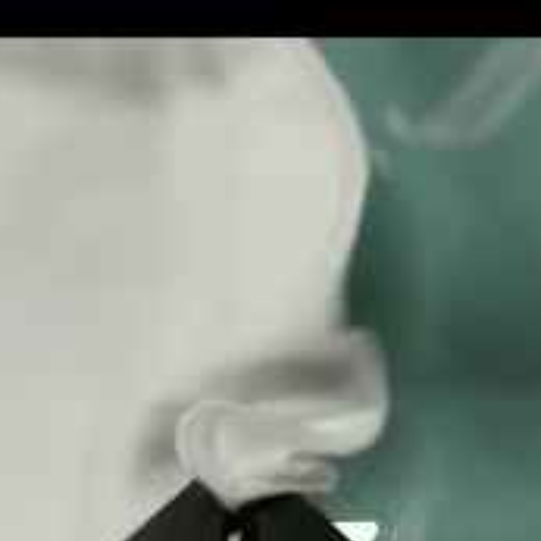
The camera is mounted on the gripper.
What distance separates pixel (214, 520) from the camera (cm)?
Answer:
14.6 centimetres
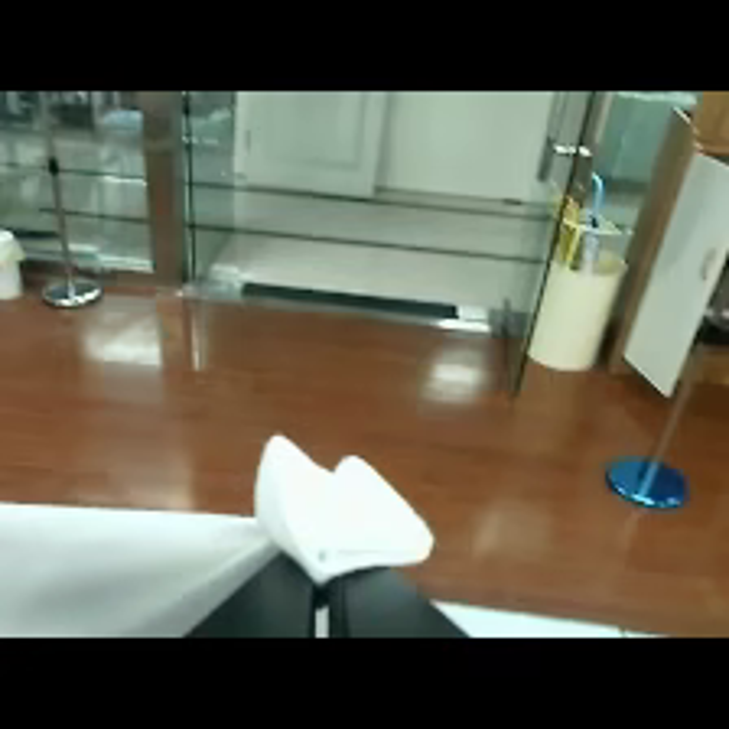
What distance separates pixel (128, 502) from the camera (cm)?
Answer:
102.4 centimetres
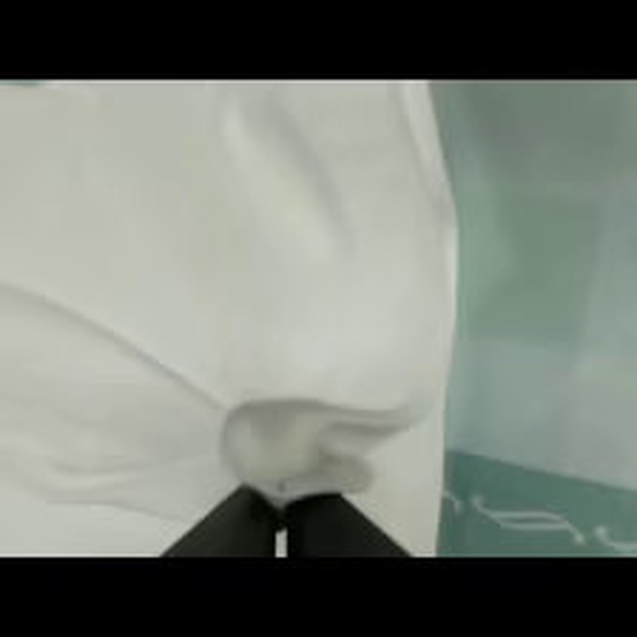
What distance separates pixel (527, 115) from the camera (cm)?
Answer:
15.6 centimetres
